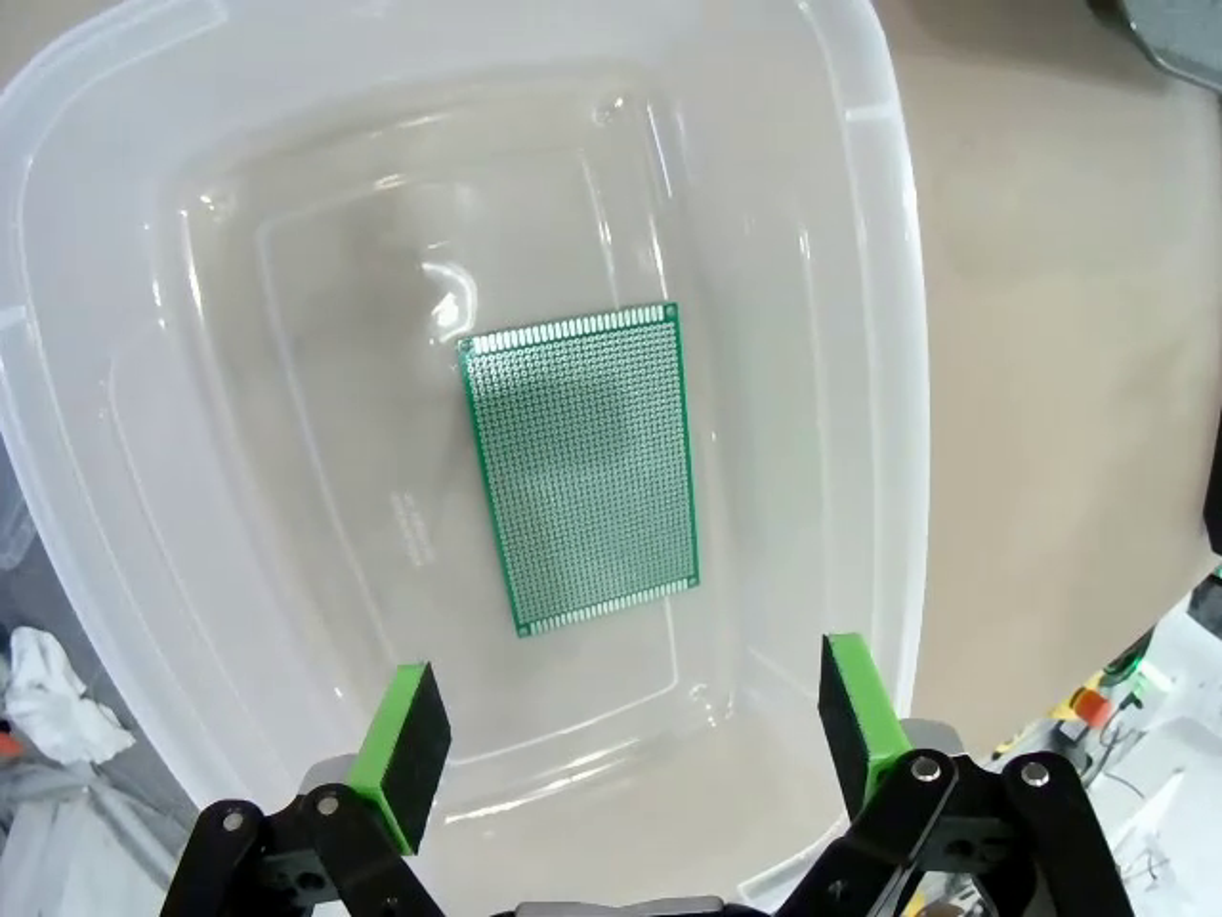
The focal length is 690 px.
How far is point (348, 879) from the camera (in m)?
0.074
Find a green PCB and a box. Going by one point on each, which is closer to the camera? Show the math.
Green PCB: pixel (581, 469), depth ≈ 25.9 cm
Box: pixel (883, 362), depth ≈ 17.4 cm
Depths: 17.4 < 25.9
Closer: box
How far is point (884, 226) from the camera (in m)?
0.157
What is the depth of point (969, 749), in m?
0.438
